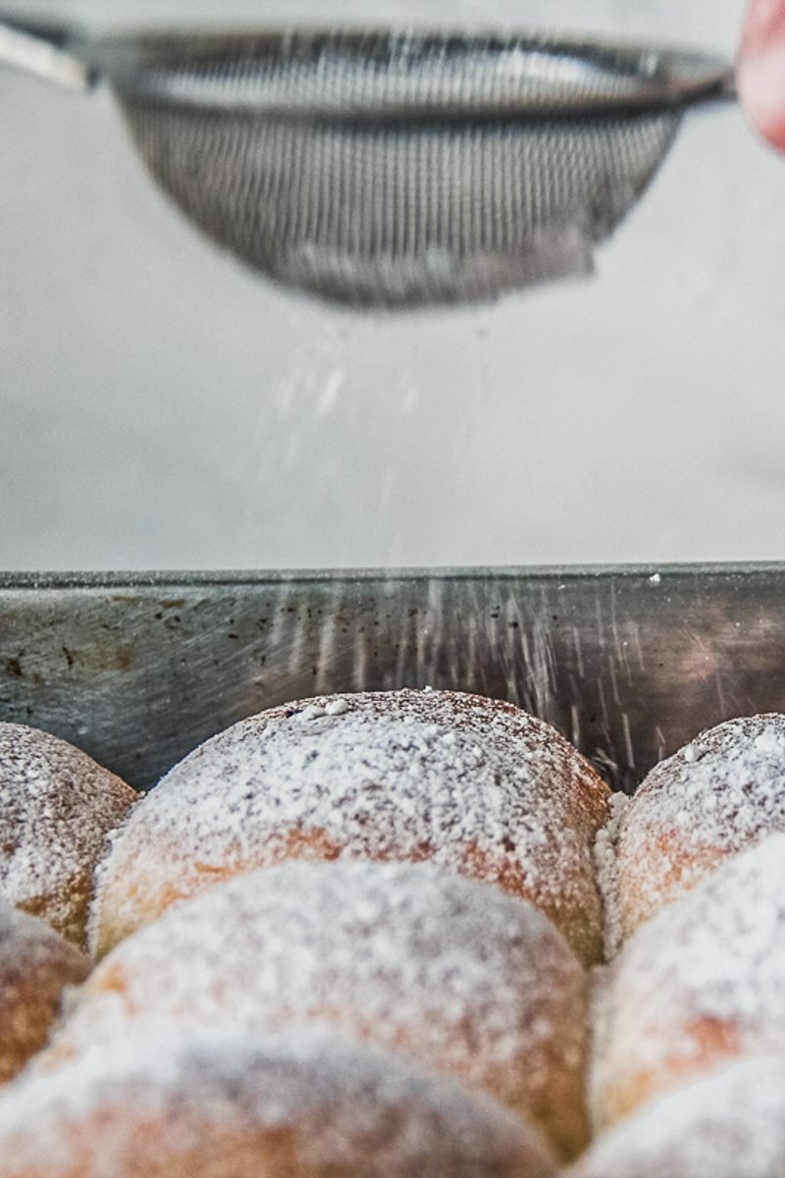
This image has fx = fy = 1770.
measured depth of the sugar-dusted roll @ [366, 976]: 23.9 cm
